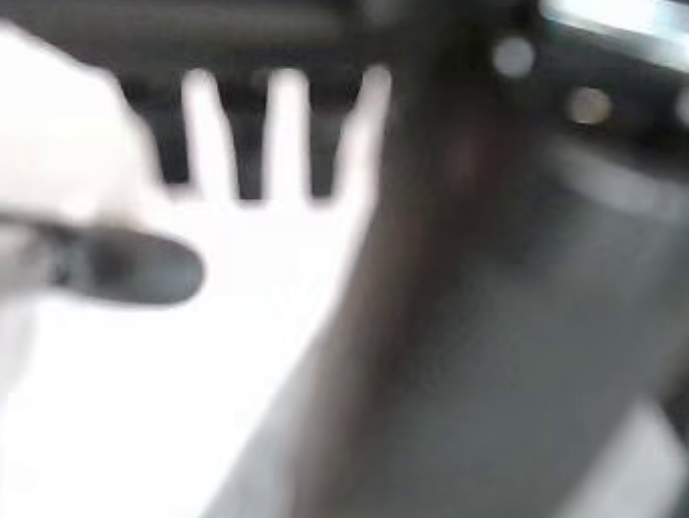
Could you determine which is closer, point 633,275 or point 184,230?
point 633,275

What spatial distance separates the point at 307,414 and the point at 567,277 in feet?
0.178

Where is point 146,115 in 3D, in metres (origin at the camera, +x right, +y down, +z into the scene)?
(-0.049, -0.035, 0.148)

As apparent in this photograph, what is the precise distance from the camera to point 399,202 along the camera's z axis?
0.066 meters

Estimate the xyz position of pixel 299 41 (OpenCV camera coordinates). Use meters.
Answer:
(-0.004, -0.021, 0.058)

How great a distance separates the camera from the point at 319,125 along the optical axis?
117 millimetres

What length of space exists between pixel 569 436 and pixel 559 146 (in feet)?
0.118

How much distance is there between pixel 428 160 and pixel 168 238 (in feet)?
1.436

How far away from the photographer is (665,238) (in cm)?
5.5

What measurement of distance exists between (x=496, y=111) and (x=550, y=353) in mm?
26

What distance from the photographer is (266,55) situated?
0.061 meters

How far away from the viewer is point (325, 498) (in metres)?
0.101

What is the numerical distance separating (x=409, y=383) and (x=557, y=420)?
0.65 inches

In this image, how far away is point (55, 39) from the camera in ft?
0.204

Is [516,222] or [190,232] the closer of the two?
[516,222]

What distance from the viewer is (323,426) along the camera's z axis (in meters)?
0.094

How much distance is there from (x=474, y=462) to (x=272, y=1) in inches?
2.35

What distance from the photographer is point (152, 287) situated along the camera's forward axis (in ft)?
1.534

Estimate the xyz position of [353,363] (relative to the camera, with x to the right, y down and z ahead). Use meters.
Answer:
(0.001, 0.014, 0.080)

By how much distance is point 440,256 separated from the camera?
0.209 feet
